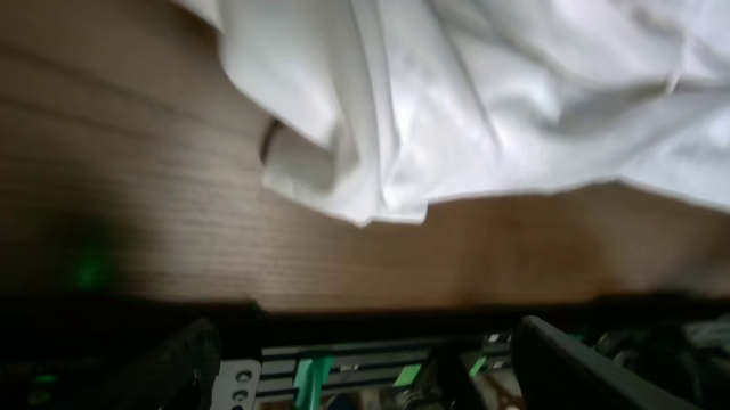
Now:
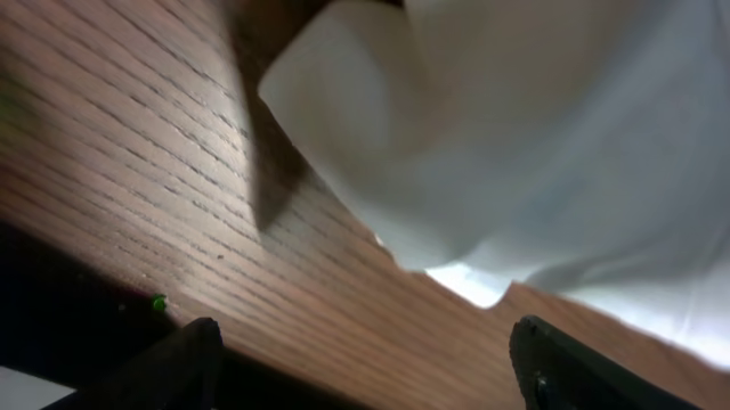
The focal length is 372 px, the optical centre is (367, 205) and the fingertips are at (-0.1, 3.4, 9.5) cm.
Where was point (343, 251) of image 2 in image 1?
[335, 230]
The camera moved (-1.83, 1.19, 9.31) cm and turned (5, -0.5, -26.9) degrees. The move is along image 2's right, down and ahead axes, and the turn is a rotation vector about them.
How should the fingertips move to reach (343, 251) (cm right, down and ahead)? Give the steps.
Same point in image 1: (335, 230)
Lens distortion: small
Corrected for the turn = (335, 230) rotated by (-5, 0.5, 26.9) degrees = (322, 245)
Disparity in x = 322 - 343 = -21 px
Pixels from centre = 322 - 367 = -45 px
Depth = (focal length * move right - pixels from centre * move ahead) / disparity = (372 * (-1.83) - (-45) * 9.31) / (-21) = (-680.76 - (-418.95)) / (-21) = -261.81 / (-21) = 12.5 cm
Right of the camera = (x - centre x) * depth / focal length = (343 - 367) * 12.5 / 372 = -0.8 cm
Down from the camera = (y - centre y) * depth / focal length = (251 - 205) * 12.5 / 372 = 1.5 cm
Offset = (right, down, depth) - fingertips = (-0.8, 1.5, 12.5) - (-0.1, 3.4, 9.5) = (-0.7, -1.9, 3.0) cm
Is that point where the fingertips would close? no
